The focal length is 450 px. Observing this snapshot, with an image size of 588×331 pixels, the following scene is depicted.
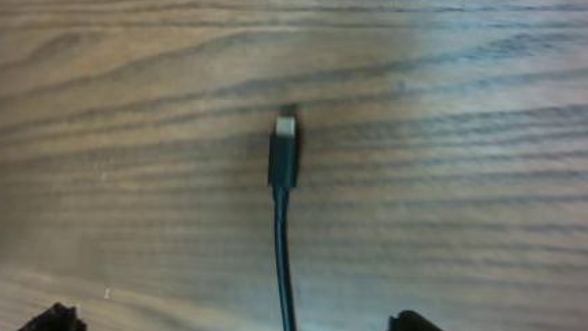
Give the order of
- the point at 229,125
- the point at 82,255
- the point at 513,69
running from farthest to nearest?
1. the point at 82,255
2. the point at 229,125
3. the point at 513,69

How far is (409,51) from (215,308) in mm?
134

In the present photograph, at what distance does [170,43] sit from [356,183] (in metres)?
0.10

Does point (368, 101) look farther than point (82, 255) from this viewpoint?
No

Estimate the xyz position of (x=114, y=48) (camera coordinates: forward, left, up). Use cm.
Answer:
(18.5, 7.8, 5.1)

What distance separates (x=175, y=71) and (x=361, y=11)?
78 millimetres

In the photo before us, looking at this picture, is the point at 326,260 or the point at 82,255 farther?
the point at 82,255

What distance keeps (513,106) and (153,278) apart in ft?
0.53

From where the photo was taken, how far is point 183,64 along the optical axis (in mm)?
181

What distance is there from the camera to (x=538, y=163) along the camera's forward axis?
0.17 metres

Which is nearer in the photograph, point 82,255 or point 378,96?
point 378,96

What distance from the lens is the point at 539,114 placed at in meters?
0.16

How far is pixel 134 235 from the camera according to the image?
198 millimetres

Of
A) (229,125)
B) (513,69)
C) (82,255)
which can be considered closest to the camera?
(513,69)

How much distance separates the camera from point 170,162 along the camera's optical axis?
189 millimetres

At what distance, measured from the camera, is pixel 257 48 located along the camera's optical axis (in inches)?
6.90

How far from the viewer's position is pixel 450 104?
0.17 meters

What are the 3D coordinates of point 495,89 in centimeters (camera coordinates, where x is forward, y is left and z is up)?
(16.4, -7.0, 2.7)

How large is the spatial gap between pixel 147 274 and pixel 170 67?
0.312 ft

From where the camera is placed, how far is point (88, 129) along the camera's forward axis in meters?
0.19

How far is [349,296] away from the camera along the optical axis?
18.5 centimetres

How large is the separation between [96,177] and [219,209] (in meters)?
0.06

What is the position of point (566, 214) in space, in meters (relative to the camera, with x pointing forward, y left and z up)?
(0.166, -0.095, -0.017)
